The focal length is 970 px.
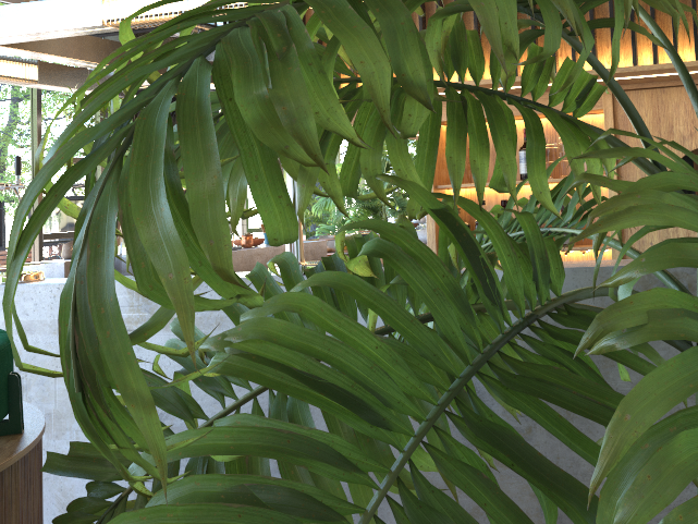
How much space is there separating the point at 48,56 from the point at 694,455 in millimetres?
5010

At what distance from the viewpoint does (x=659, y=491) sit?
2.65 feet

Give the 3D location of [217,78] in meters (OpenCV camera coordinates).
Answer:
(-0.13, -0.19, 1.00)

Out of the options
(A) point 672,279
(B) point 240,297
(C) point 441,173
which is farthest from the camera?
(C) point 441,173

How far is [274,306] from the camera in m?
1.42

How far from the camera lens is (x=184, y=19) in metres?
1.19

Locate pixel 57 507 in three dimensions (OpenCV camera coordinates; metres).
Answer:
(-1.10, 0.92, 4.14)

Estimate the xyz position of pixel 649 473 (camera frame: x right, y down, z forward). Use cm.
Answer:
(25, 18, 81)

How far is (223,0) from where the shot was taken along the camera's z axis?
1.20 metres

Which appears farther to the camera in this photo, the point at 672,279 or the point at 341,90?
the point at 672,279

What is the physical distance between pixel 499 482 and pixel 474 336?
1.99m

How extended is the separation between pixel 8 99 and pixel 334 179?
375 inches

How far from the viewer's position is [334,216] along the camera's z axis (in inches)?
583

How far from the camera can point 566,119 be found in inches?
70.2

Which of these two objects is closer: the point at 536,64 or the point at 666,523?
the point at 666,523

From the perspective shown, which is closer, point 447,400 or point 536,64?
point 447,400

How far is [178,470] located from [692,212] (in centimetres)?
118

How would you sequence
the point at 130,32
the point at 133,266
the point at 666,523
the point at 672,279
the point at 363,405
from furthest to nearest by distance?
the point at 672,279, the point at 363,405, the point at 130,32, the point at 133,266, the point at 666,523

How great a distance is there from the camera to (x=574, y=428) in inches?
56.4

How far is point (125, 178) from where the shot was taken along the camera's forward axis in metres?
0.95

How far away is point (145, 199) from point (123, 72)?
32 cm

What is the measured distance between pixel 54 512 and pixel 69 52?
2.45m

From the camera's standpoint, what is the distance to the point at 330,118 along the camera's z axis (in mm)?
976
